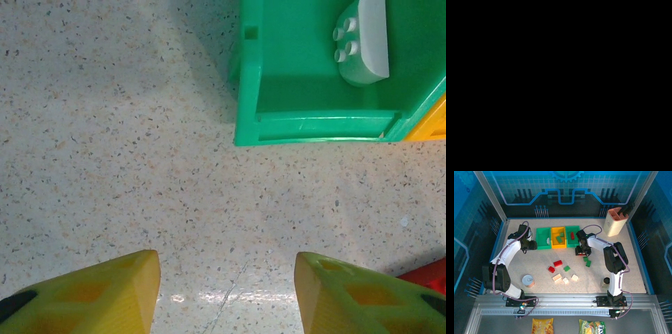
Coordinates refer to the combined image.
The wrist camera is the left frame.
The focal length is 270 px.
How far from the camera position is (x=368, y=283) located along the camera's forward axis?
0.224ft

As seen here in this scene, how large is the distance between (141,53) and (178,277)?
6.99 inches

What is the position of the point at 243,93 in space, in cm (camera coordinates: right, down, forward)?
(1.2, -4.0, 14.7)

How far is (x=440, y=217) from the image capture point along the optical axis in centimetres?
23.3

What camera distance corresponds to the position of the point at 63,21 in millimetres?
197

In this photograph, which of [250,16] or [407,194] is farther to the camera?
[407,194]

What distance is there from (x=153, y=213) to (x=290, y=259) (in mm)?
118

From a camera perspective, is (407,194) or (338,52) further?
(407,194)

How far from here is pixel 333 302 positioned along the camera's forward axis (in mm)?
62

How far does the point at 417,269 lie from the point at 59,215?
30.1 cm

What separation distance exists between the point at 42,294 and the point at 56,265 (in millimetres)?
179

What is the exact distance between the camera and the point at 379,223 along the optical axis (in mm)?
229

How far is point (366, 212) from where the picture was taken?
0.227 meters

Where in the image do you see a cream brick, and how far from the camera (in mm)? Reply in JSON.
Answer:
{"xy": [362, 42], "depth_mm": 182}

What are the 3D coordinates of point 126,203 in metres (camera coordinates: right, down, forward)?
(-0.075, 0.029, 0.211)

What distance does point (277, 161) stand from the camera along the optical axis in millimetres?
218

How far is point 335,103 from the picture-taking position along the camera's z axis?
0.707 feet
